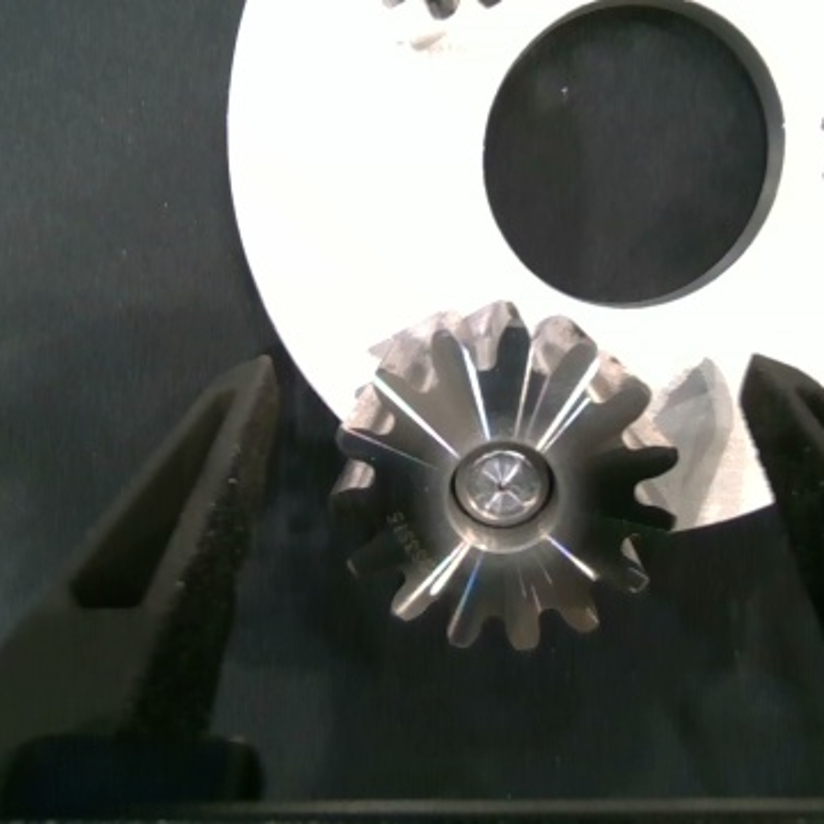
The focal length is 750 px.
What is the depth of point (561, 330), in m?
0.109
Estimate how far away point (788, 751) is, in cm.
15.8
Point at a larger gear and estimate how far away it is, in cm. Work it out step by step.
Pixel: (497, 495)
Opposite edges: (496, 617), (517, 311)
Size in pixels = √((517 - 496)² + (617 - 311)²) = 307 px
Actual size ≈ 4.5 cm
Depth = focal length · actual size / size in pixels = 750 · 4.5 / 307 = 11.0 cm
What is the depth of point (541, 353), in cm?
10.6
